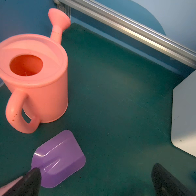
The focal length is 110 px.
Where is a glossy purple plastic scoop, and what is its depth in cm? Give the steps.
Location: (58, 159)
Endpoints: (45, 142), (68, 176)
Apparent size = √((68 − 45)² + (176 − 142)²) = 41 px
Physical size ≈ 6.8 cm
Depth = focal length × physical size / apparent size = 110 × 6.8 / 41 = 18.2 cm
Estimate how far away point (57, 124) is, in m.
0.234
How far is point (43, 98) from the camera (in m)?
0.158
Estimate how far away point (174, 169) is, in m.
0.245
